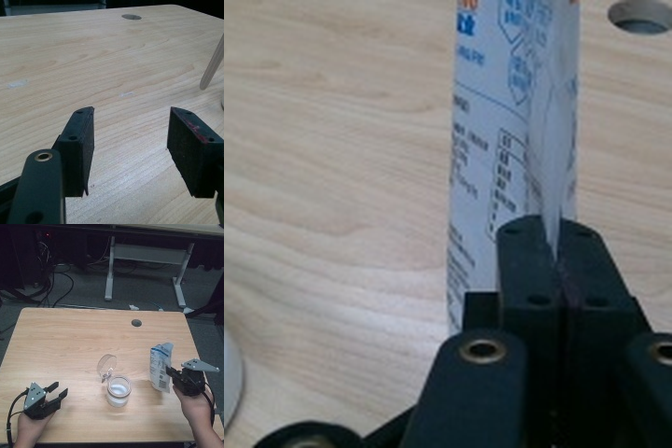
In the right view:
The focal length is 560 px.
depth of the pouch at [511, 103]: 0.127 metres.
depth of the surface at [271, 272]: 0.275 metres.
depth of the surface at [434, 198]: 0.296 metres.
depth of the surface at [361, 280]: 0.267 metres.
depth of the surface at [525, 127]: 0.126 metres.
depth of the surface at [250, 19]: 0.430 metres.
